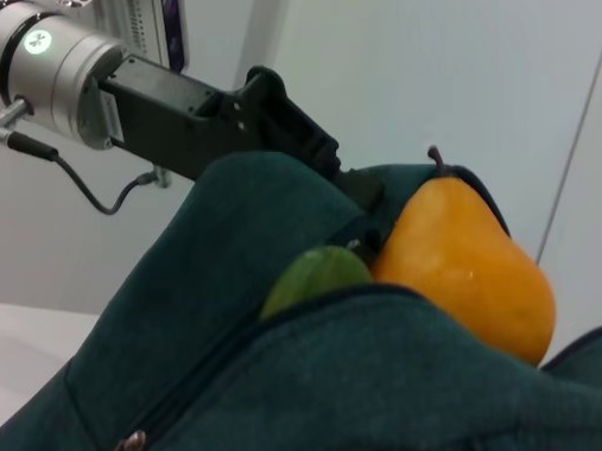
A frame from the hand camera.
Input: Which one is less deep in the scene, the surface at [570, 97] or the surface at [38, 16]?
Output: The surface at [38, 16].
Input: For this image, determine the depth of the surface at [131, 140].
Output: 382 millimetres.
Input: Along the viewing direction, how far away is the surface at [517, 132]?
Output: 622 millimetres.
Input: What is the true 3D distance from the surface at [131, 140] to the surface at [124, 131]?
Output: 6 millimetres.
